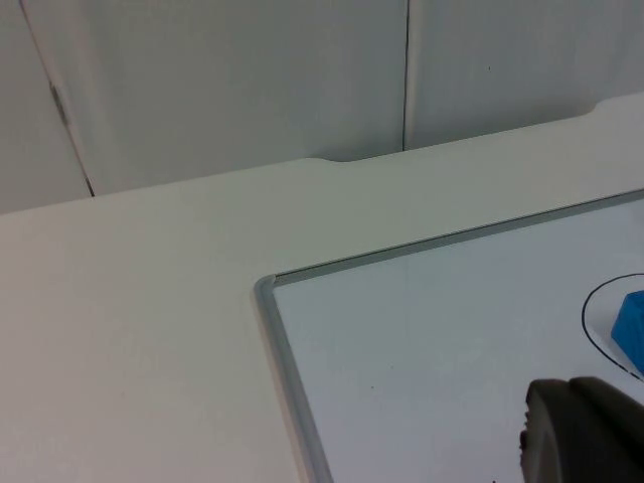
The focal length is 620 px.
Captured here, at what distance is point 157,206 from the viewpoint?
28.04 inches

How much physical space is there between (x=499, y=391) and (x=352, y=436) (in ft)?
0.40

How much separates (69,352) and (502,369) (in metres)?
0.37

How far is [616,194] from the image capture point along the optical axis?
688mm

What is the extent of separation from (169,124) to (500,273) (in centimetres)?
39.8

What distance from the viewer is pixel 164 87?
673 mm

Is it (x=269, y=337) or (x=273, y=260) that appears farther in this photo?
(x=273, y=260)

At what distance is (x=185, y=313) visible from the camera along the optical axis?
573mm

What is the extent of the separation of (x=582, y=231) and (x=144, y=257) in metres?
0.45

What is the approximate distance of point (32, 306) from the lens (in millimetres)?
588

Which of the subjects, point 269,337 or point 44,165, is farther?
point 44,165

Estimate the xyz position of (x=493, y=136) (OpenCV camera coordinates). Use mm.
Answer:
(218, -151, 807)

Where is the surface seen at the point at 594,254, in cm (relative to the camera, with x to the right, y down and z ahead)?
(26.3, 0.1, 61.1)

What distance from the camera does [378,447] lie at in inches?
17.83

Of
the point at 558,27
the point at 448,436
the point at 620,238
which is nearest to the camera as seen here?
the point at 448,436

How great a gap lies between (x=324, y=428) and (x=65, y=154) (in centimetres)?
43.4

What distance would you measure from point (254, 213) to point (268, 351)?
0.690 ft

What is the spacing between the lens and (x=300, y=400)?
488 millimetres

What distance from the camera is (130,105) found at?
67.4 centimetres

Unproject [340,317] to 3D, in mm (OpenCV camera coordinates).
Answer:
(13, 59, 558)

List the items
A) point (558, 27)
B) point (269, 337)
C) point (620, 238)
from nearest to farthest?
point (269, 337) → point (620, 238) → point (558, 27)

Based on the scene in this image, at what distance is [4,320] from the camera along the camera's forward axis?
0.57 m

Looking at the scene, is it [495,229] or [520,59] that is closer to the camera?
[495,229]
